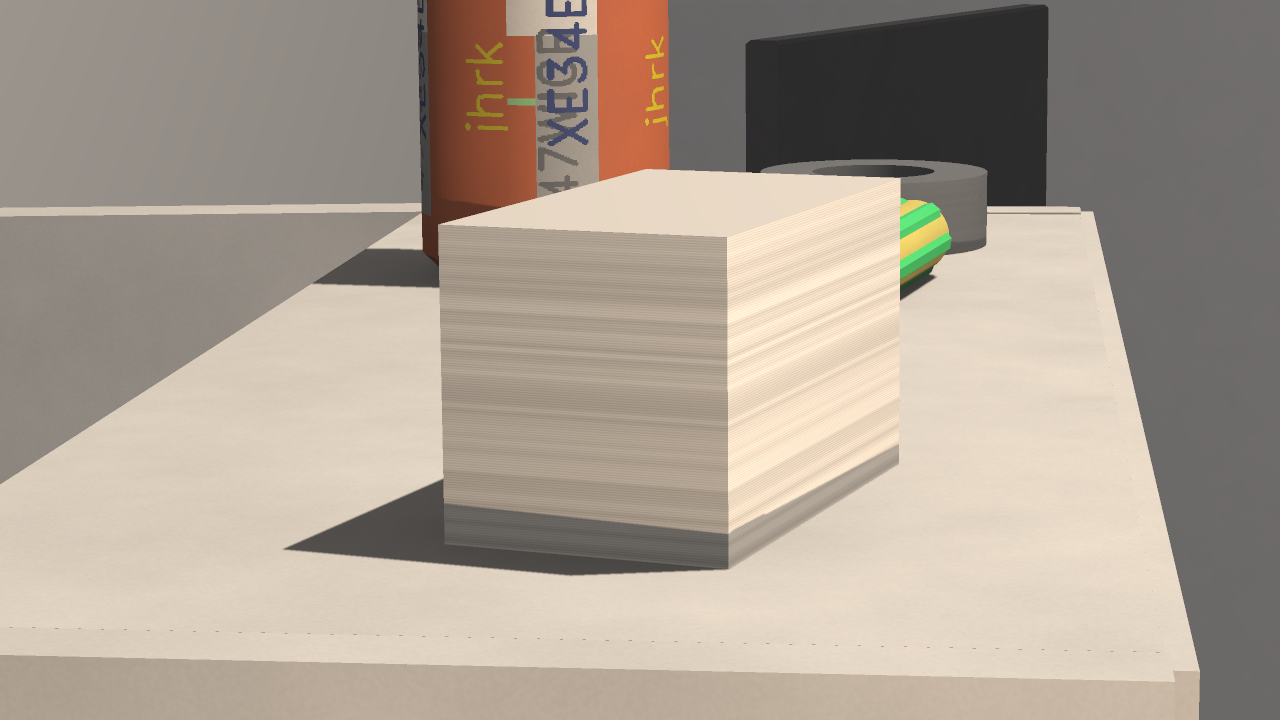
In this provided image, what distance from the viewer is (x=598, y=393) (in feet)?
1.471

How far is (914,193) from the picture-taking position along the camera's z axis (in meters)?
0.770

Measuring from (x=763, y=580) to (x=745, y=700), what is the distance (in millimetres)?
51

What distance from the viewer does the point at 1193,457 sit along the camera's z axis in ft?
12.361

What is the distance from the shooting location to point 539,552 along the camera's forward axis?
0.456m

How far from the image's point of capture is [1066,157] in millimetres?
3801

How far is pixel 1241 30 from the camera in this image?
143.79 inches

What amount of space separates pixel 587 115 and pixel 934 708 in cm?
35.0

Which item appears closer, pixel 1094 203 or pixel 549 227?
pixel 549 227

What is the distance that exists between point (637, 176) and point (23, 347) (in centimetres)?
41.8

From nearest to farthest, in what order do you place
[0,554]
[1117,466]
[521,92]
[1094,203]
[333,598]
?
[333,598]
[0,554]
[1117,466]
[521,92]
[1094,203]

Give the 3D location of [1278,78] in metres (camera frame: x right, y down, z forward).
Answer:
(0.764, -0.337, 3.636)

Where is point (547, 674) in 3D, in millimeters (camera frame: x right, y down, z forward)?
(-12, 40, 391)

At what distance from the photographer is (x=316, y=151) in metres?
3.869

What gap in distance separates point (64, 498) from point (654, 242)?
118mm

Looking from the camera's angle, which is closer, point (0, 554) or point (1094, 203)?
point (0, 554)

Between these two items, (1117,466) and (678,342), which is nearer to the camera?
(678,342)

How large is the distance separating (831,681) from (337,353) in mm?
267

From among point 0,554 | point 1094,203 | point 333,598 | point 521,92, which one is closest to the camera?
point 333,598

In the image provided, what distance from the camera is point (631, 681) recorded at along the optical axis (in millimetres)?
390

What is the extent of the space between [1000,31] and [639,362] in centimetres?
315.6

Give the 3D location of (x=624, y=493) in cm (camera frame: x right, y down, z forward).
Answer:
(-0.2, 2.0, 44.9)

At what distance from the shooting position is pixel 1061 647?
1.313ft
